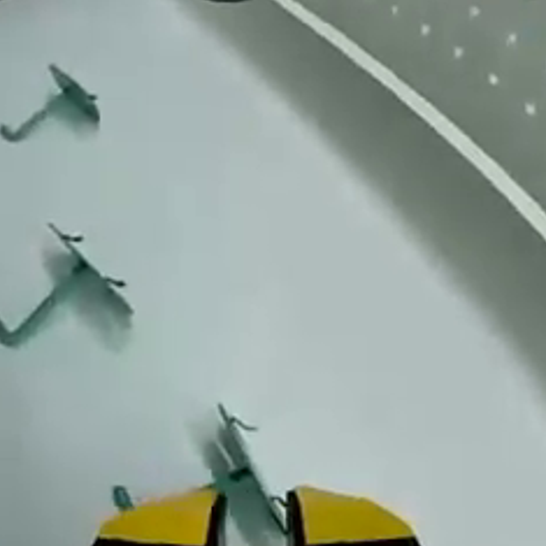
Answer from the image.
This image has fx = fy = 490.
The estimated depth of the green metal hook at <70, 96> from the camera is 23.1 cm.
